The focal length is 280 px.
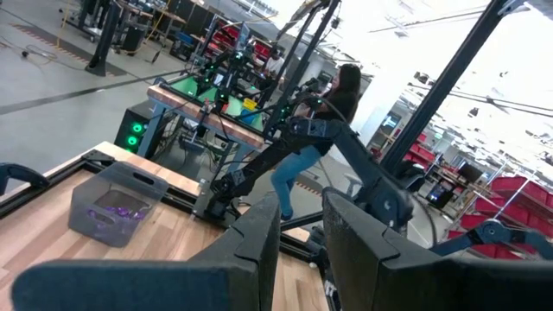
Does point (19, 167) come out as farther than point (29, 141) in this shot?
No

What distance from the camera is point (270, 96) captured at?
263.8 cm

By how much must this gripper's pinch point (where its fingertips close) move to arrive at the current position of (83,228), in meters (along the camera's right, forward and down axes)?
(-0.399, 0.444, 0.122)

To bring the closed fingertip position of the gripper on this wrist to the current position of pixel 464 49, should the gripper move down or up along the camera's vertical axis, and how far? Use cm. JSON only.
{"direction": "up", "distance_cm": 27.7}

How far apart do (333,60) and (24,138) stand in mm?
4338

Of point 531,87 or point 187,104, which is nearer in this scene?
point 187,104

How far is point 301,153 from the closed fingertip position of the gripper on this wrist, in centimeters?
55.9

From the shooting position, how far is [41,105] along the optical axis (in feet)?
8.053

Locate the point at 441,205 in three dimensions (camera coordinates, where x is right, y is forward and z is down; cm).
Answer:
(284.0, 485.0, 82.8)

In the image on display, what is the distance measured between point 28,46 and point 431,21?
5396mm

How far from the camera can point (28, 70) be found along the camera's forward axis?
2.863 metres

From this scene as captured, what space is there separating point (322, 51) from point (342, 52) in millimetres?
344

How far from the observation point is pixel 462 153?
181.45 inches

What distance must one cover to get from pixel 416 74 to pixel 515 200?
2439 millimetres

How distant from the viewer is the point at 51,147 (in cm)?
206.0

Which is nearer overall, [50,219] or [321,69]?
[50,219]

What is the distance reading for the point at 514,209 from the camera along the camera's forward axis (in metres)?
3.469

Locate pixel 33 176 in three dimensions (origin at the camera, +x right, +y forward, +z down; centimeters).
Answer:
(-50.6, 57.3, 3.9)

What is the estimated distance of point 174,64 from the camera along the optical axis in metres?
5.270

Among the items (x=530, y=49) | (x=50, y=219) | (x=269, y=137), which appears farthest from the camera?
(x=530, y=49)

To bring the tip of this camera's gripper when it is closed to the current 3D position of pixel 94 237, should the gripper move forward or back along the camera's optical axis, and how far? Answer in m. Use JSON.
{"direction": "forward", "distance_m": 0.451}

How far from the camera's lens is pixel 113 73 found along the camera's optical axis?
13.278 feet

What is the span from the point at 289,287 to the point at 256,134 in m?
1.260

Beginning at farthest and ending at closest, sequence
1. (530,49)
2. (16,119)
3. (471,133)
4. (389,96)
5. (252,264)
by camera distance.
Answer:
(389,96)
(471,133)
(530,49)
(16,119)
(252,264)

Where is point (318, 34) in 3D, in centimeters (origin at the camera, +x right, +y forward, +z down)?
(24.1, 167.6, -74.2)

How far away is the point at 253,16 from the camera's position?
184.53 inches
